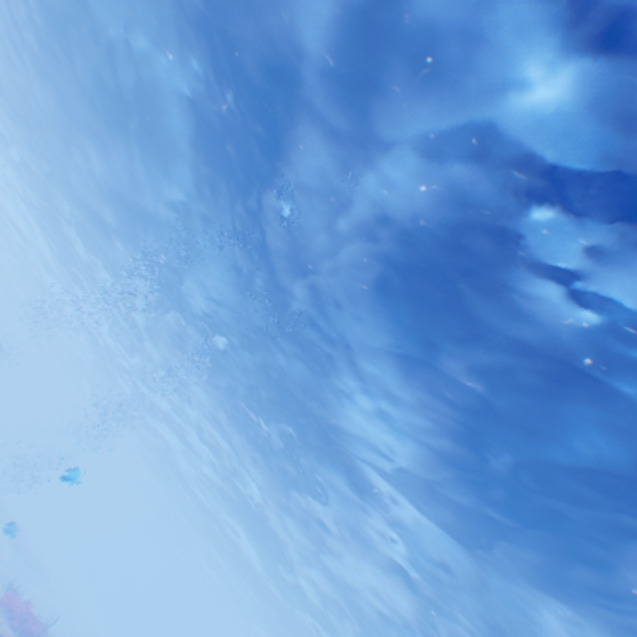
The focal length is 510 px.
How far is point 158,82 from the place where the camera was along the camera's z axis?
14.8 meters

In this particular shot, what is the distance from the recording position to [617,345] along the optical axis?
353 inches

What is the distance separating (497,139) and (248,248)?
9181mm

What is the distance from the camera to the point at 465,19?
7.83 m

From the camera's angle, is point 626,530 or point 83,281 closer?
point 626,530

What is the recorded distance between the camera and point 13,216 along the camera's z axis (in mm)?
41592

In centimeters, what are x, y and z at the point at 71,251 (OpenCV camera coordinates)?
(-1668, -453, 3302)

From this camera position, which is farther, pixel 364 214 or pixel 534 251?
pixel 364 214

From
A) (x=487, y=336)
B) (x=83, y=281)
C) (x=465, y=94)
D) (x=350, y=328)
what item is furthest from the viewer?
(x=83, y=281)

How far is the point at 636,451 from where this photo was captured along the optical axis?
982cm

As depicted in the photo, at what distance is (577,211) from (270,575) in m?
36.6

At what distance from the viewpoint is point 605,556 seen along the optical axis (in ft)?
38.8

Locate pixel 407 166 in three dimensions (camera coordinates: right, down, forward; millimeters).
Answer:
(1717, -2983, 10041)

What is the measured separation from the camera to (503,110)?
818cm

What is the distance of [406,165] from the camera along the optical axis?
395 inches

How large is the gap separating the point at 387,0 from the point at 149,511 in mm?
83664

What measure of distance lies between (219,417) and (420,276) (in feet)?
61.7

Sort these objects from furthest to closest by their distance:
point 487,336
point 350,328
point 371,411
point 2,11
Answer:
point 2,11, point 371,411, point 350,328, point 487,336

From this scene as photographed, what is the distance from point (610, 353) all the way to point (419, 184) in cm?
450

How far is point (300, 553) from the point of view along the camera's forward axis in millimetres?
29049

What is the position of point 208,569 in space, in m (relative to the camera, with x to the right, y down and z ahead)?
(-13.30, 29.70, 61.16)

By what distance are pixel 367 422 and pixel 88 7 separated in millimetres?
15910

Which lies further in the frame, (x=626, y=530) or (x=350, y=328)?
(x=350, y=328)
